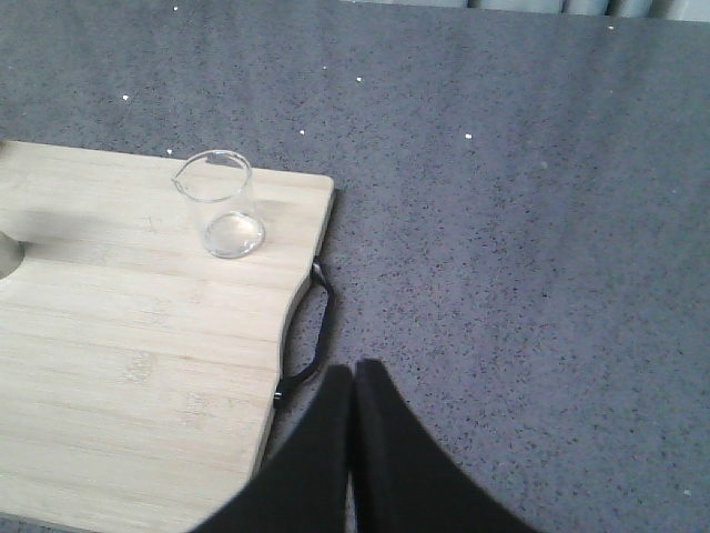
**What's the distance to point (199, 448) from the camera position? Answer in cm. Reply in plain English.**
Point (199, 448) has a depth from the camera of 30 centimeters.

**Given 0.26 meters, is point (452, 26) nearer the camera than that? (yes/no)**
No.

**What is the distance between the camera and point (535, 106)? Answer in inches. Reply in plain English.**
Along the camera's viewing axis, point (535, 106) is 21 inches out.

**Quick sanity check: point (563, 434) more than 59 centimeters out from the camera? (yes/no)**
No.

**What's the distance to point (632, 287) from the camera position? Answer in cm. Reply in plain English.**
Relative to the camera, point (632, 287) sits at a depth of 39 centimeters.

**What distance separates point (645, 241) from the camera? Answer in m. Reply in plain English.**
Looking through the camera, point (645, 241) is about 0.42 meters away.

